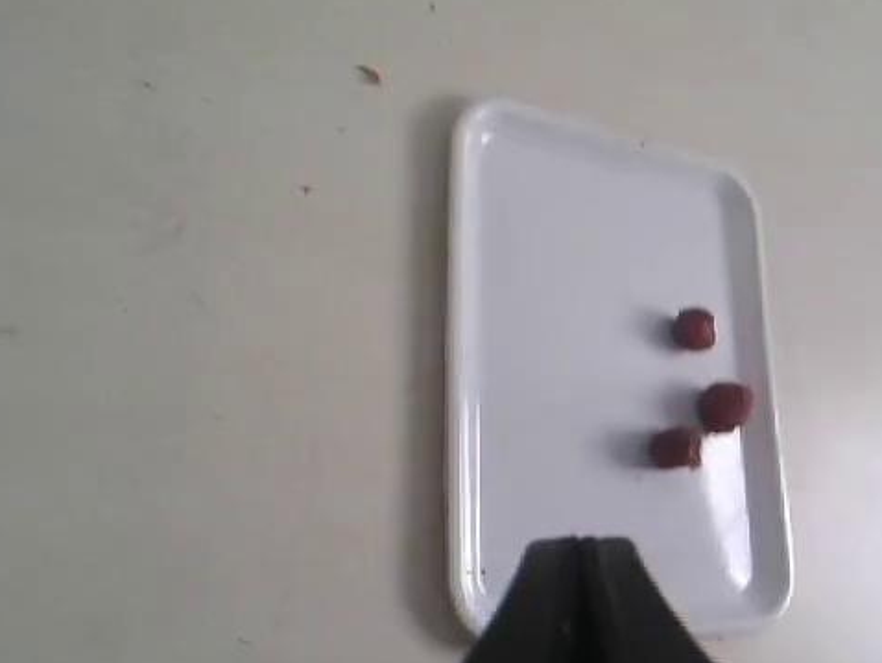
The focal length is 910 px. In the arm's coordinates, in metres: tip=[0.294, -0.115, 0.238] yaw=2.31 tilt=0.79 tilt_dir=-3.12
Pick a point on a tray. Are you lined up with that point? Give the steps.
Tray: pixel (589, 233)
Going straight down, the gripper lands at: (176, 569)
Error right in the picture: about 0.183 m
Error up in the picture: about 0.166 m
Picture right, in the arm's axes = (cos(yaw), sin(yaw)) = (cos(2.31), sin(2.31)) = (-0.674, 0.739)
Picture up, in the arm's axes = (-sin(yaw), cos(yaw)) = (-0.739, -0.674)
Move = error right * picture right + error up * picture up = 0.183 * (-0.674, 0.739) + 0.166 * (-0.739, -0.674) = (-0.246, 0.023) m
Target = tip + move = (0.294, -0.115) + (-0.246, 0.023) = (0.048, -0.092) m
Distance to move = sqrt((-0.246)^2 + 0.023^2) = 0.247 m
Lined up (within 0.02 m)? 0.247 >= 0.02, so no
